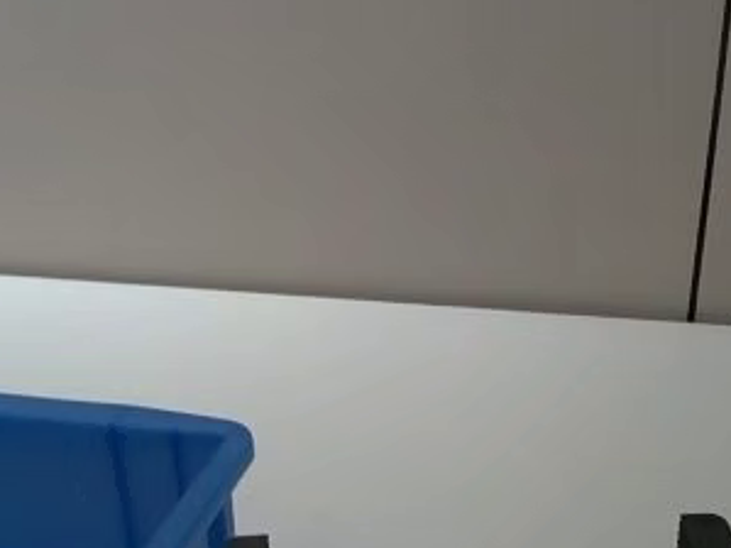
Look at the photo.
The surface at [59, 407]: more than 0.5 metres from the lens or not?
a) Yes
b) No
b
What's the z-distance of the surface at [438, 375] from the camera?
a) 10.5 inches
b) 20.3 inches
b
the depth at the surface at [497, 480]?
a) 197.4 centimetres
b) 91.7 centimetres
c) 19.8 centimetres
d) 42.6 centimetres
d
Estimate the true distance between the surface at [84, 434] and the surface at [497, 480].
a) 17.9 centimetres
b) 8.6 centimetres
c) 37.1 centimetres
a
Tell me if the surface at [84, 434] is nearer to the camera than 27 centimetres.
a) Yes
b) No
b
